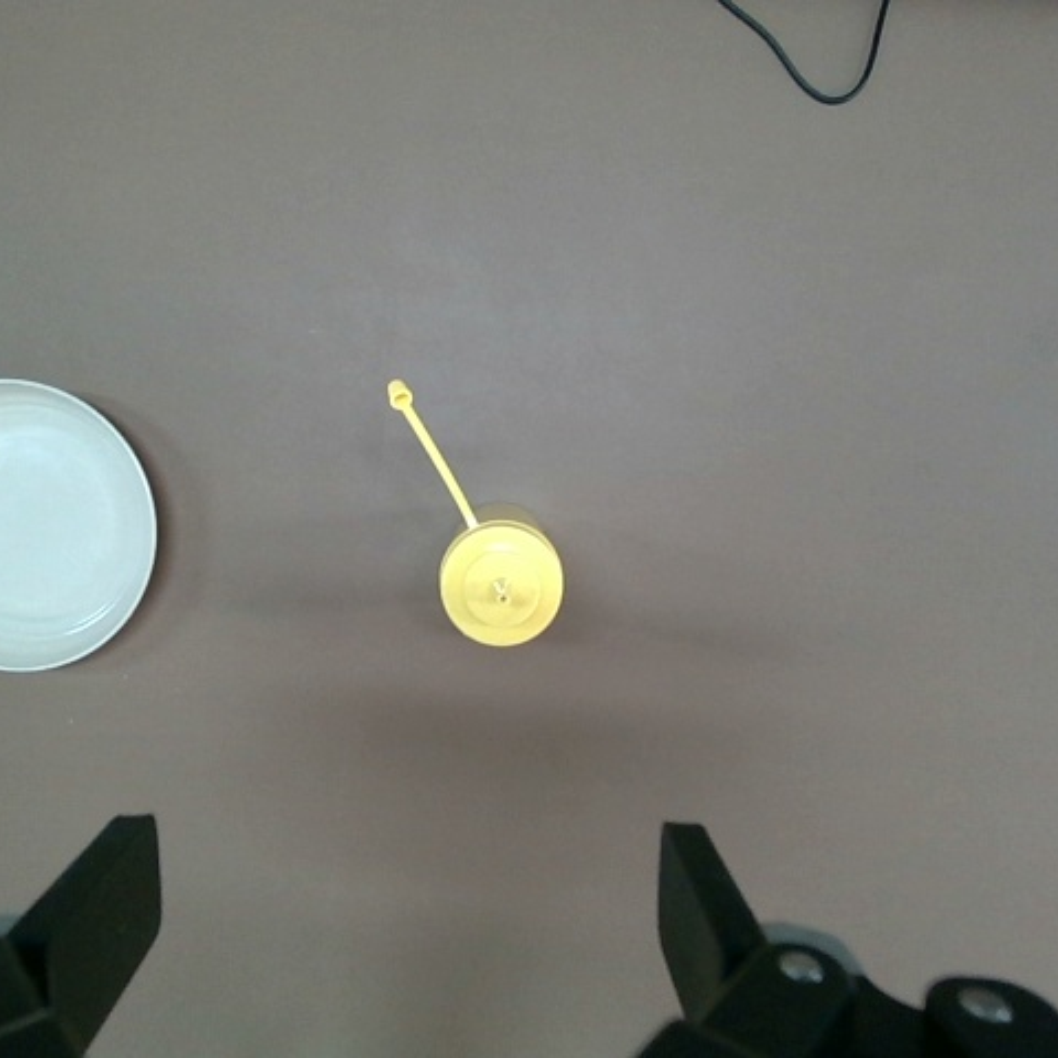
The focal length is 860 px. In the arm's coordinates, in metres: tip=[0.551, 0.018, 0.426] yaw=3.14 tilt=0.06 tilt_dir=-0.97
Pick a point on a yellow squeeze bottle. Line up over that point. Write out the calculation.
Yellow squeeze bottle: pixel (501, 578)
Where the gripper would land: (463, 615)
Error right in the picture: about 0.020 m
Error up in the picture: about 0.020 m
Picture right, in the arm's axes = (cos(yaw), sin(yaw)) = (cos(3.14), sin(3.14)) = (-1.000, 0.002)
Picture up, in the arm's axes = (-sin(yaw), cos(yaw)) = (-0.002, -1.000)
Move = error right * picture right + error up * picture up = 0.020 * (-1.000, 0.002) + 0.020 * (-0.002, -1.000) = (-0.020, -0.020) m
Goal = tip + move = (0.551, 0.018) + (-0.020, -0.020) = (0.531, -0.002) m
Distance to move = sqrt((-0.020)^2 + (-0.020)^2) = 0.028 m
Lined up already (within 0.02 m)? 0.028 >= 0.02, so no
